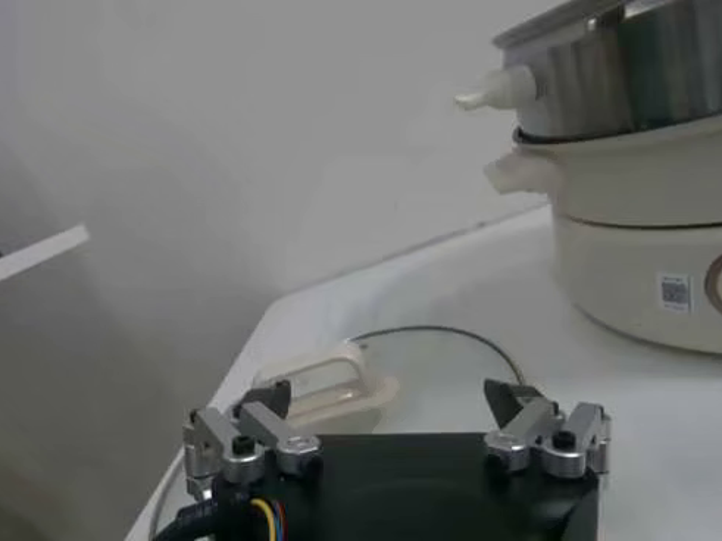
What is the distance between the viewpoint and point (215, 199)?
0.703 metres

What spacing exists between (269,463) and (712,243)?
0.812ft

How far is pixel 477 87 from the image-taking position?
32.2cm

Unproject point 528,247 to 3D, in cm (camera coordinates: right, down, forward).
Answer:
(19.4, -2.6, 56.2)

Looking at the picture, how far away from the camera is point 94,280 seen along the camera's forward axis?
0.760 metres

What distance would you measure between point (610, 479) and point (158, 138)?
0.664 meters

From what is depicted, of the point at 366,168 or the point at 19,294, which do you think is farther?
the point at 19,294

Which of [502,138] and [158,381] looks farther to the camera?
[158,381]

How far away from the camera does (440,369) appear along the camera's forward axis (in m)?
0.394

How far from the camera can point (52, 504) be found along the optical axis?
944 mm

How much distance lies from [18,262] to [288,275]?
359mm

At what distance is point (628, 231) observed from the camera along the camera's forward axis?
288 mm

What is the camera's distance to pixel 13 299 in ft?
2.566

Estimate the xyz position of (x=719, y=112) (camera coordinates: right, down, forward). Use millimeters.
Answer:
(165, -73, 223)

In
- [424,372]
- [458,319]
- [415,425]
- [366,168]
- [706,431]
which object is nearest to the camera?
[706,431]

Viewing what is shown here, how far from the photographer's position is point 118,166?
2.278 feet

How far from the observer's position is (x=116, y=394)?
83.7cm

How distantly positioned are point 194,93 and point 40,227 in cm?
32.7

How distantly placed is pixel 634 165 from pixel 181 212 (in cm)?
61.0

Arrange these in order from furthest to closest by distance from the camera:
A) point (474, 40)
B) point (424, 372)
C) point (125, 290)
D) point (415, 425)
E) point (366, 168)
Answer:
point (125, 290), point (366, 168), point (474, 40), point (424, 372), point (415, 425)

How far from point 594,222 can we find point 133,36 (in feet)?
2.017

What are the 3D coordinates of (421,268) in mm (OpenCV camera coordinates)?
(79, -3, 635)

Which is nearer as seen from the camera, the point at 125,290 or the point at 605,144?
the point at 605,144
